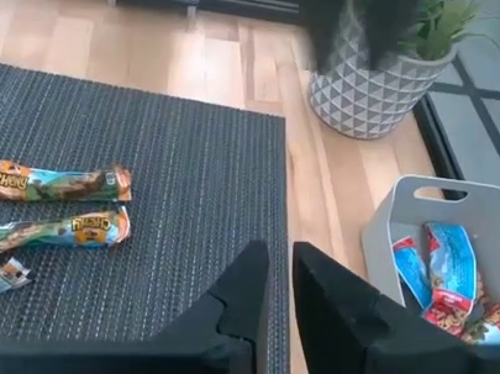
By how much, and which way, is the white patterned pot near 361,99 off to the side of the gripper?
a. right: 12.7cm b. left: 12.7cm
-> a
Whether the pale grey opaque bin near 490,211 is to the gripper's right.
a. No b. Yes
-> b
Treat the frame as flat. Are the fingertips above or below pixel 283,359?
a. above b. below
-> a
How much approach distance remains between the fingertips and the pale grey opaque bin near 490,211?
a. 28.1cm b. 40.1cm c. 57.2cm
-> a
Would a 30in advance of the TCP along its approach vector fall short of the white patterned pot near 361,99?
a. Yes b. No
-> b
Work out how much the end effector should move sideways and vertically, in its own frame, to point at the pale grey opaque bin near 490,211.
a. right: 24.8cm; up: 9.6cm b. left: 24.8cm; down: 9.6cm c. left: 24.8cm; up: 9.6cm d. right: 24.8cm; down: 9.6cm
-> d
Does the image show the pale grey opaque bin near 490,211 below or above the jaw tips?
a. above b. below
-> a
